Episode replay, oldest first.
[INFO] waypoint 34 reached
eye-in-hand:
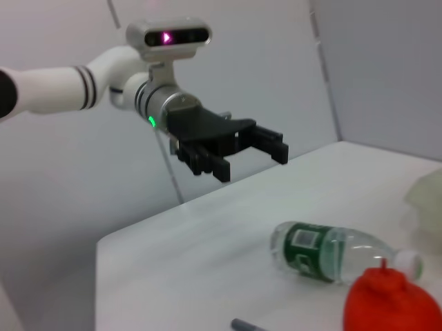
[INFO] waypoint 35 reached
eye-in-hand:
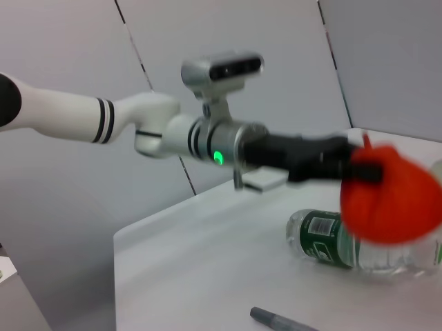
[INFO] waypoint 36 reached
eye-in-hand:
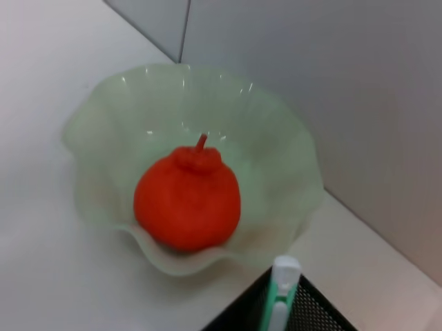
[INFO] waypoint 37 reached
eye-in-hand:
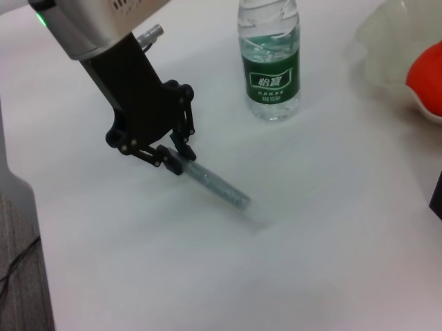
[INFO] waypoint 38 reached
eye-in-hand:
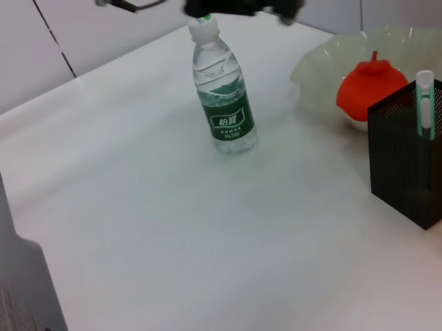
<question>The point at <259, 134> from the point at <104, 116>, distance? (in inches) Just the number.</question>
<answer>11.9</answer>
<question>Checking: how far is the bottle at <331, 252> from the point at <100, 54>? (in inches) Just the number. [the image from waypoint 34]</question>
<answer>23.3</answer>
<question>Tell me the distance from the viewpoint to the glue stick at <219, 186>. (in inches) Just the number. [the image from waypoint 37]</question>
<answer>15.4</answer>
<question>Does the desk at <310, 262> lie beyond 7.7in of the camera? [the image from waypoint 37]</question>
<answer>Yes</answer>
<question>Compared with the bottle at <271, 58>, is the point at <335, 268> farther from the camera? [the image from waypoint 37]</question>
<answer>No</answer>
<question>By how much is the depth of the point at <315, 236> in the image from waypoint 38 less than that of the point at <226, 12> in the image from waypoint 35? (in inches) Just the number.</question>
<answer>17.2</answer>
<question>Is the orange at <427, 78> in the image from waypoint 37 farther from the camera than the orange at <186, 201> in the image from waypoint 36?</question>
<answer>Yes</answer>
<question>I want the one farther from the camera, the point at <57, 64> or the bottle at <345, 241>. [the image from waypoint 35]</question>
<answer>point at <57, 64></answer>
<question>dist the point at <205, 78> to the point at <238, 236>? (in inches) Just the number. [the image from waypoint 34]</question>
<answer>14.6</answer>
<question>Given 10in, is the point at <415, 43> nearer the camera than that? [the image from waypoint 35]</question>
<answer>No</answer>
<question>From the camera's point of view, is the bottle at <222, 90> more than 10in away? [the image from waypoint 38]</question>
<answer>Yes</answer>
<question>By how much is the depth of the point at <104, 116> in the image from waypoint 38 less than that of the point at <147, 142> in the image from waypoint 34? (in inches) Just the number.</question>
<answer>6.2</answer>
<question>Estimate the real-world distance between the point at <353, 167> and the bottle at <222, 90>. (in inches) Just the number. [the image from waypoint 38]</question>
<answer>7.0</answer>
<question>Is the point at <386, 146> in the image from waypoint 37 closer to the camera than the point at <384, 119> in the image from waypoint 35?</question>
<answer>Yes</answer>
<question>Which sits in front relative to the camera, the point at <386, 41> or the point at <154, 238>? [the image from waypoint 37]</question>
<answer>point at <154, 238></answer>
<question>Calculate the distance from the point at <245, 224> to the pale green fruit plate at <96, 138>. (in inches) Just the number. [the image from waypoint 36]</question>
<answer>5.8</answer>
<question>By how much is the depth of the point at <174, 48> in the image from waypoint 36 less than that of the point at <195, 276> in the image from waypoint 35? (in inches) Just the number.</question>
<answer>4.0</answer>
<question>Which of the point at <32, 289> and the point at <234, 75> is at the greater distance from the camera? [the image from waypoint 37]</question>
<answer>point at <32, 289></answer>
